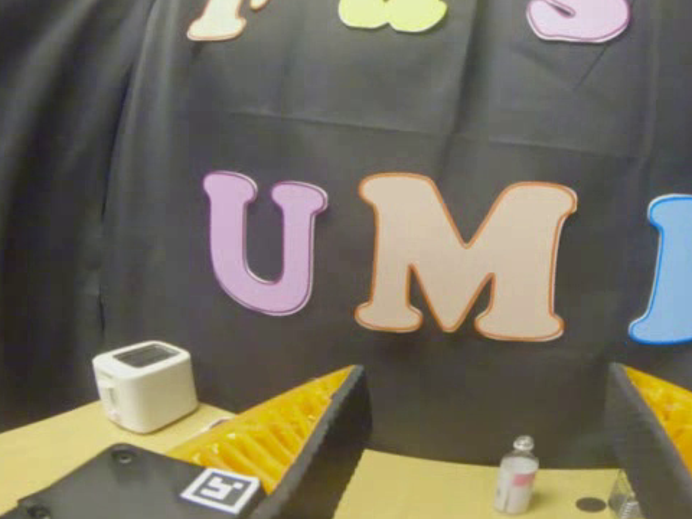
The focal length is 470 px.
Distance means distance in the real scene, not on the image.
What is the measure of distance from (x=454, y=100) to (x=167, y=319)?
82.7cm

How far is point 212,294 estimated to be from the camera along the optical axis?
97.3 centimetres

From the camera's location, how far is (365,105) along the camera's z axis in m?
0.804

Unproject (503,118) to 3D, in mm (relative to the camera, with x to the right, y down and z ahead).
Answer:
(264, -272, 720)

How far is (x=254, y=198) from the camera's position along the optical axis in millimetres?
905

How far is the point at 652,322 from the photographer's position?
0.684 m

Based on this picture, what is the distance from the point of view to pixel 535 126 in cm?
70.3

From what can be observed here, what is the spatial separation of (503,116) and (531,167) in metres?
0.114

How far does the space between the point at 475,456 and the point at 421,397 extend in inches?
7.33

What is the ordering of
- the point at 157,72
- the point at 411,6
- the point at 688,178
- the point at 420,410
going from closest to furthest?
the point at 688,178
the point at 411,6
the point at 420,410
the point at 157,72

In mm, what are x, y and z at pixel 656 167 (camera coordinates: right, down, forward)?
(521, -165, 639)

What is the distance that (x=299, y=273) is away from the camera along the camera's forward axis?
891 mm

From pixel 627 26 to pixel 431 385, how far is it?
33.47 inches

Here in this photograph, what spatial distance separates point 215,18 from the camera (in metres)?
0.927

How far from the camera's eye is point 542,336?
752 mm

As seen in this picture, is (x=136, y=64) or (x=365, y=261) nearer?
(x=365, y=261)

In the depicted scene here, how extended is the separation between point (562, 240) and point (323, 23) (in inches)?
26.04

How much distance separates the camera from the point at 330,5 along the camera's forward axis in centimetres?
80.7

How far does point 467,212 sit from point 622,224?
27.0 cm

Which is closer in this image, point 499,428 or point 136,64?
point 499,428

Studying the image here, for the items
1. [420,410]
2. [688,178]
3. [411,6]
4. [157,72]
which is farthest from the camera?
[157,72]

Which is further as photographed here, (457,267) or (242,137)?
(242,137)

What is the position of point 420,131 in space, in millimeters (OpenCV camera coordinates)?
(125, -253, 774)
